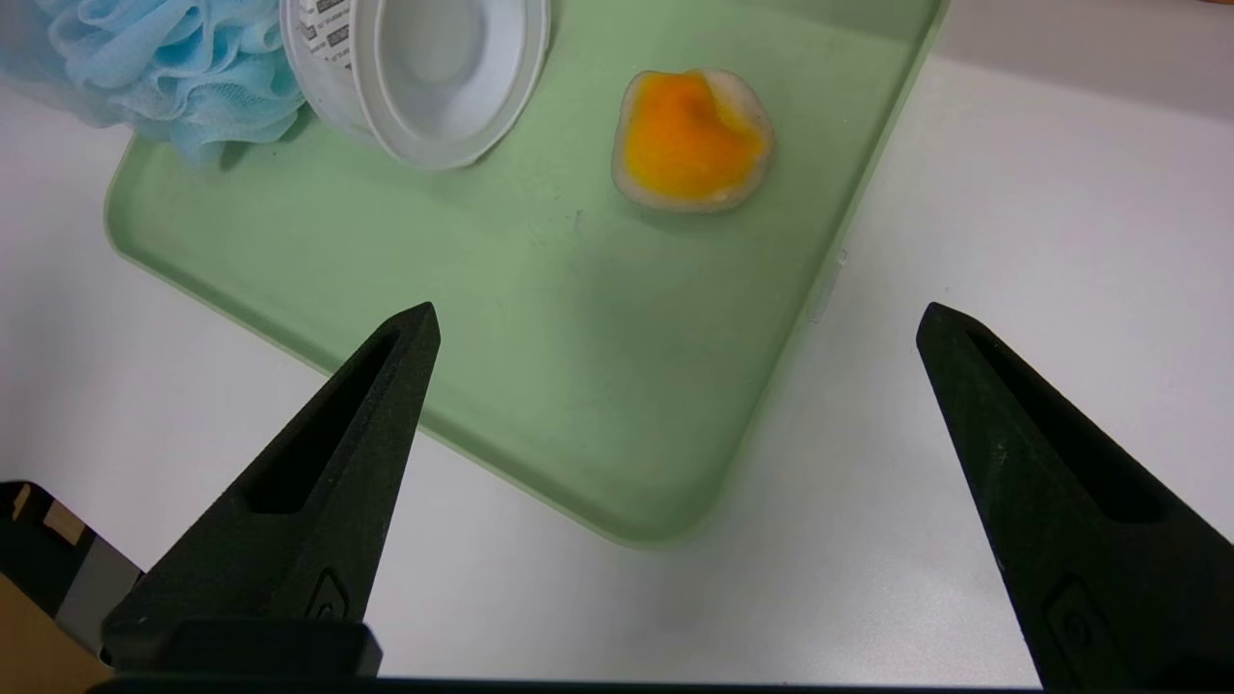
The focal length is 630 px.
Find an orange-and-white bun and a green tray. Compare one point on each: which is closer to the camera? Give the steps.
Orange-and-white bun: pixel (696, 136), depth ≈ 22.5 cm
Green tray: pixel (623, 309), depth ≈ 26.5 cm
Compare the depths: 22.5 < 26.5
Closer to the camera: orange-and-white bun
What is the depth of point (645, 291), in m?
0.26
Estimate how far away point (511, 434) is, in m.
0.27
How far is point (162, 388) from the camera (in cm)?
33.6
